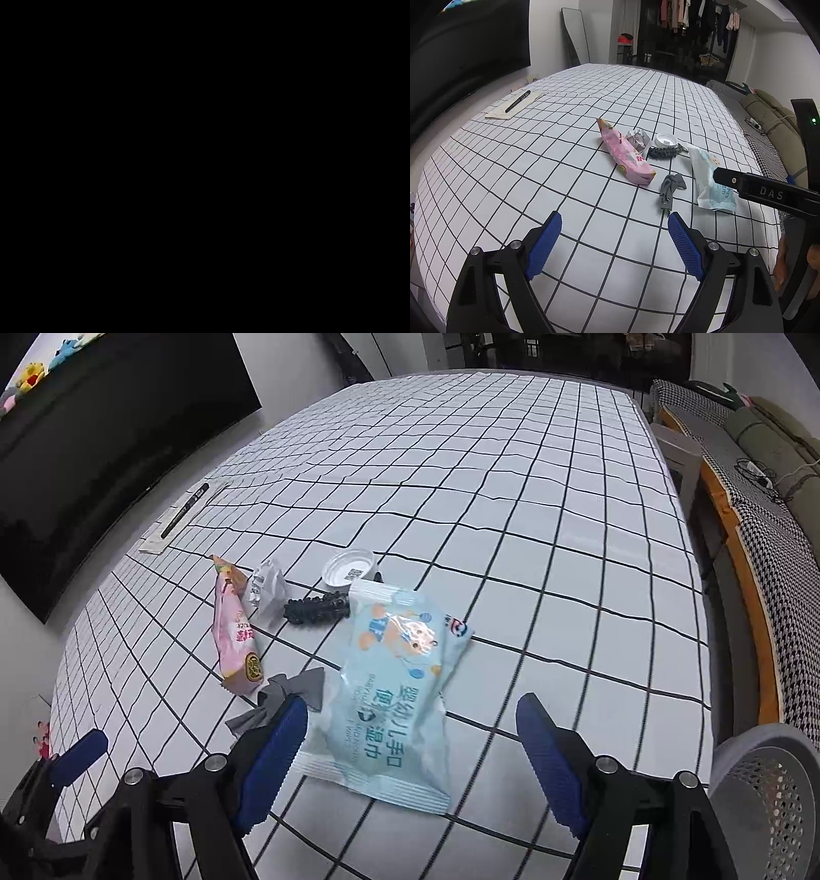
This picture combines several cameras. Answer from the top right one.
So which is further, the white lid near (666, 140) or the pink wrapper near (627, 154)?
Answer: white lid
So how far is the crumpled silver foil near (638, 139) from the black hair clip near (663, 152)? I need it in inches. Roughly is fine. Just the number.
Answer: 2
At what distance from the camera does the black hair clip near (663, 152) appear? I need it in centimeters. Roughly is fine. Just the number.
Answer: 24
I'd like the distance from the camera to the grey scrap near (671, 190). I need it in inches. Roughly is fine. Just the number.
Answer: 7
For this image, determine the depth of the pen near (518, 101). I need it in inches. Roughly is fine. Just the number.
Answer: 15
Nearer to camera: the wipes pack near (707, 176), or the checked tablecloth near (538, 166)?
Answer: wipes pack
